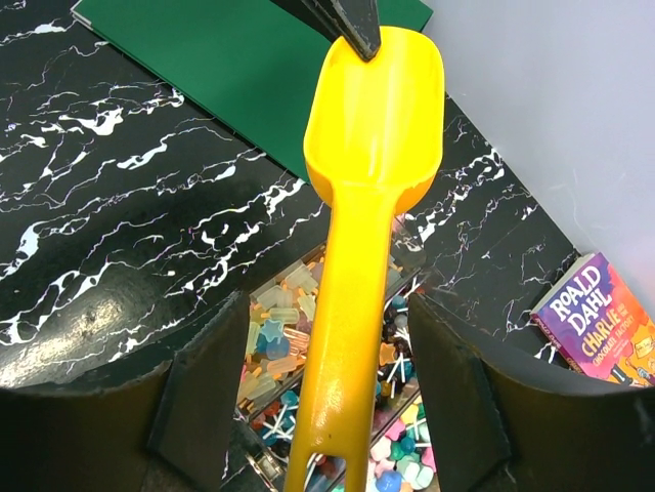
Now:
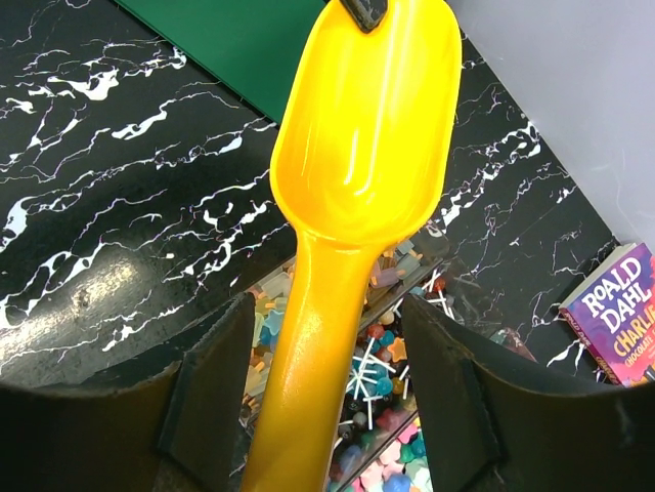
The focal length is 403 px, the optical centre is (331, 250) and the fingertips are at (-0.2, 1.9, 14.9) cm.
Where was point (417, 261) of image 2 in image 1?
[398, 274]
